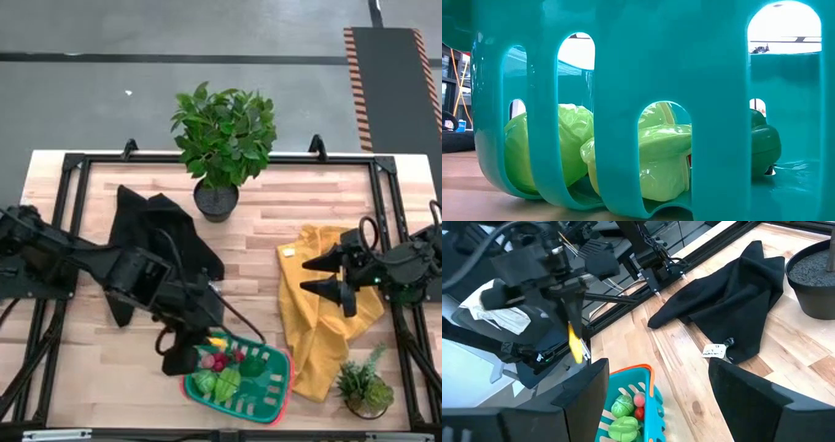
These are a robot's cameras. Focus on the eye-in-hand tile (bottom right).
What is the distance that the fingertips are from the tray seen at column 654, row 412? 0.252m
